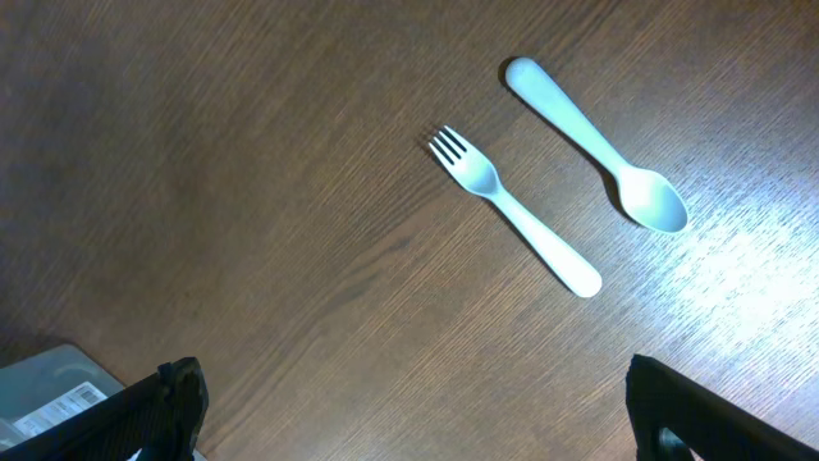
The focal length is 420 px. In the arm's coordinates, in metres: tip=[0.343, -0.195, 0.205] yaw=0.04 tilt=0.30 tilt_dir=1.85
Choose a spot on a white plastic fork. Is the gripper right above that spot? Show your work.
White plastic fork: pixel (462, 159)
Where the gripper would land: (429, 237)
Gap right in the image: about 0.022 m
Gap up in the image: about 0.056 m
Image right, in the arm's axes = (cos(yaw), sin(yaw)) = (cos(0.04), sin(0.04)) = (0.999, 0.040)
Image up, in the arm's axes = (-sin(yaw), cos(yaw)) = (-0.040, 0.999)
Move = gap right * image right + gap up * image up = 0.022 * (0.999, 0.040) + 0.056 * (-0.040, 0.999) = (0.020, 0.057) m
Target = tip + move = (0.343, -0.195) + (0.020, 0.057) = (0.363, -0.138) m
Length of the move = sqrt(0.020^2 + 0.057^2) = 0.060 m
Lined up (within 0.02 m)? 0.060 >= 0.02, so no
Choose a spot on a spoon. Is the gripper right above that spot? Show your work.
Spoon: pixel (653, 202)
Where the gripper would land: (429, 237)
Gap right in the image: about 0.153 m
Gap up in the image: about 0.027 m
Image right, in the arm's axes = (cos(yaw), sin(yaw)) = (cos(0.04), sin(0.04)) = (0.999, 0.040)
Image up, in the arm's axes = (-sin(yaw), cos(yaw)) = (-0.040, 0.999)
Move = gap right * image right + gap up * image up = 0.153 * (0.999, 0.040) + 0.027 * (-0.040, 0.999) = (0.152, 0.033) m
Target = tip + move = (0.343, -0.195) + (0.152, 0.033) = (0.495, -0.162) m
Length of the move = sqrt(0.152^2 + 0.033^2) = 0.156 m
Lined up (within 0.02 m)? 0.156 >= 0.02, so no
